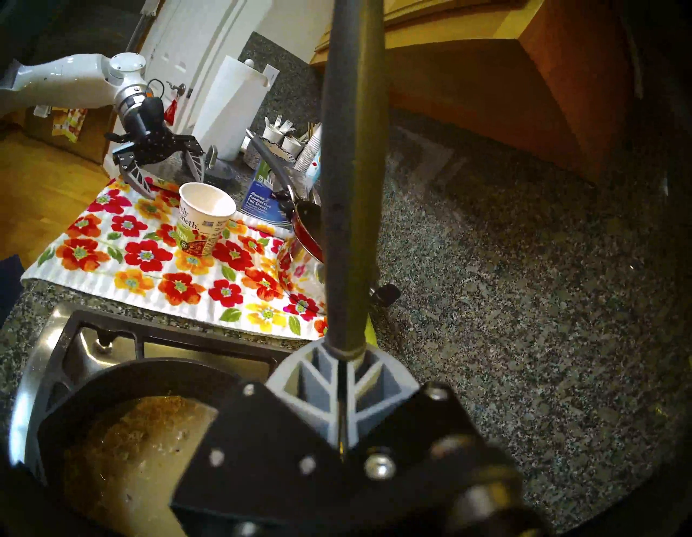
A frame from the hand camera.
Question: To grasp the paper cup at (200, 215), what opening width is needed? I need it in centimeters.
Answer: 7.6

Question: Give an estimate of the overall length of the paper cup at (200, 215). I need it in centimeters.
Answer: 12.0

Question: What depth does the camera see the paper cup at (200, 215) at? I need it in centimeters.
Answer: 37.5

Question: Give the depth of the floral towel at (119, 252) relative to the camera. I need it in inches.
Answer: 13.0

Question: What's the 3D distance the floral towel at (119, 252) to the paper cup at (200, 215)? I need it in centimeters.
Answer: 12.7

